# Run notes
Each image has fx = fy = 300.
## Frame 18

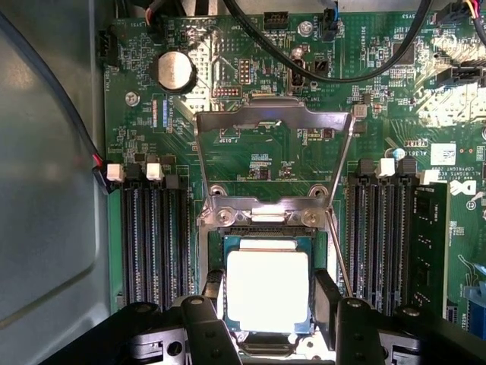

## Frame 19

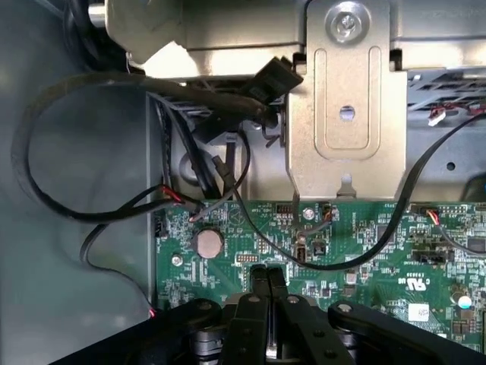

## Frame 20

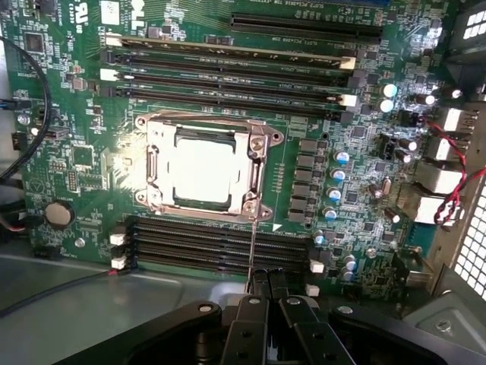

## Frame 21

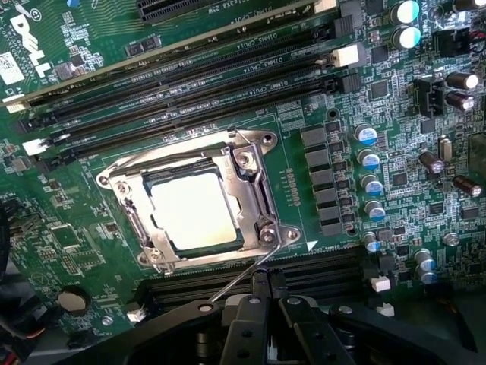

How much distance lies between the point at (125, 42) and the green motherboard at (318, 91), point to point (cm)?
9.0

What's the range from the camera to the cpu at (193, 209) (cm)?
16.1

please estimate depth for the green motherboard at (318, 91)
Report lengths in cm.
13.1

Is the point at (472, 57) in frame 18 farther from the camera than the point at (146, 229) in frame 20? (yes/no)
No.

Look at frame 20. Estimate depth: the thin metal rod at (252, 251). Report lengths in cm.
22.7

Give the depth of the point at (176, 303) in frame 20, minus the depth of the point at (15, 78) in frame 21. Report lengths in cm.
6.7

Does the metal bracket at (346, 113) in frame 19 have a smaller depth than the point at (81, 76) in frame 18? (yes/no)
Yes.

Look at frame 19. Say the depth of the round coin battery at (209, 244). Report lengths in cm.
21.0

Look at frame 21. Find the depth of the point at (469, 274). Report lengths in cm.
17.0

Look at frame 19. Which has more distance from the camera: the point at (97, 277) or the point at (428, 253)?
point at (428, 253)

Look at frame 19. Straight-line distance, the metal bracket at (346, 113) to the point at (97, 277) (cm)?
14.3

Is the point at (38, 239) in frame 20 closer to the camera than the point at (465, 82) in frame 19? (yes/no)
No.

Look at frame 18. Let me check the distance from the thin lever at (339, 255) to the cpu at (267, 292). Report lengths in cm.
4.4

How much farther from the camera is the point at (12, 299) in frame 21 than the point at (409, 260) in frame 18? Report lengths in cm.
8.8

